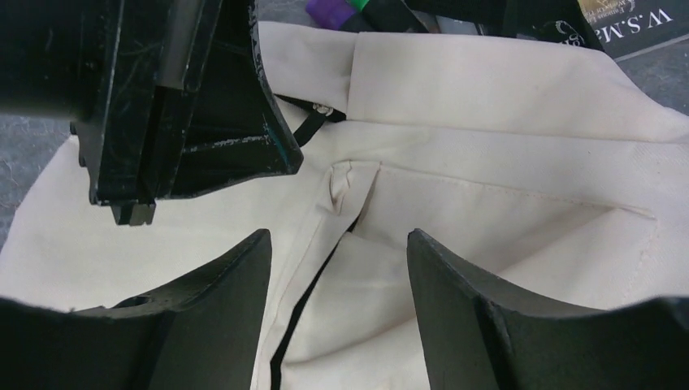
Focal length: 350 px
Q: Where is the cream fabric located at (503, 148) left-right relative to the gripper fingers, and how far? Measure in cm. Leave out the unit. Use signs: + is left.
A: -8.9
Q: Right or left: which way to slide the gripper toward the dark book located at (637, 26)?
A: right
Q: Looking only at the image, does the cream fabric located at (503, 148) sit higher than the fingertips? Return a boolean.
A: true
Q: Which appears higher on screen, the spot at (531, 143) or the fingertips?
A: the spot at (531, 143)
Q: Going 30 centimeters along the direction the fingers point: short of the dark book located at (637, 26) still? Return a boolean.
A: false
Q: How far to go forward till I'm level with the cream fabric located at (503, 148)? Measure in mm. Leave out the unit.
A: 60
